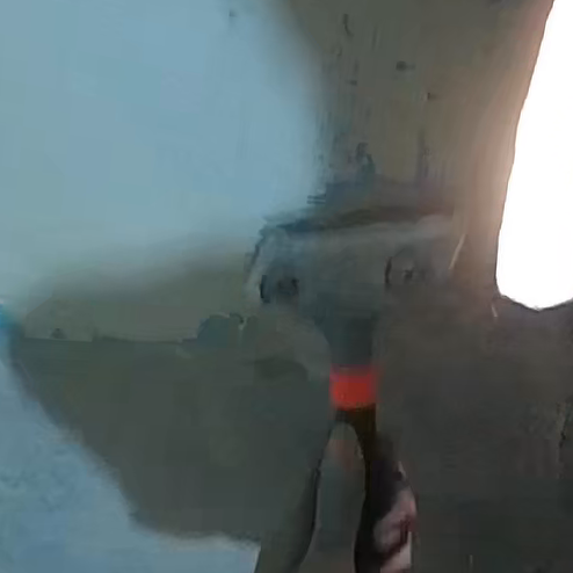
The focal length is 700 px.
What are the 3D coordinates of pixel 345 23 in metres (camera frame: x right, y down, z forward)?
(0.021, -0.091, 0.240)

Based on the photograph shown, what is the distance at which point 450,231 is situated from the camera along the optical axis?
0.949 ft

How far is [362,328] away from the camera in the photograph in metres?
0.317

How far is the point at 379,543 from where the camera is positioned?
33.6cm

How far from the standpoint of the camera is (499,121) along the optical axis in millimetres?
252

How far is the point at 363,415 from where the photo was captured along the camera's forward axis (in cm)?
32.7

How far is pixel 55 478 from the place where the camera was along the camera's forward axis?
2.079ft

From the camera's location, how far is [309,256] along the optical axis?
31.9 cm

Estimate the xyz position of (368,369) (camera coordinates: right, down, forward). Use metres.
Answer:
(0.040, 0.038, 0.324)

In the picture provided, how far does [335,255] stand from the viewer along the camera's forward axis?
12.28 inches

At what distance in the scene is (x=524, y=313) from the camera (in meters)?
0.341
